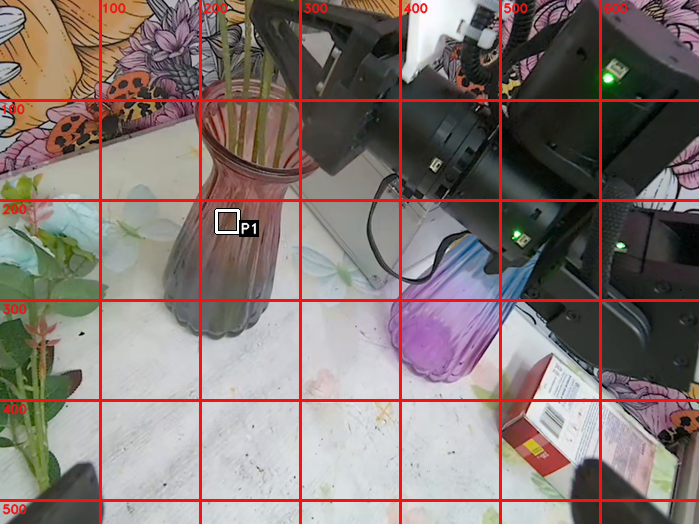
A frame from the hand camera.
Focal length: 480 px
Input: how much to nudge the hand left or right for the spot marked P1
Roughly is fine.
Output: From here, 0.09 metres left.
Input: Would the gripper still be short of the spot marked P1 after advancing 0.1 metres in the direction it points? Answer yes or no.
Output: Yes.
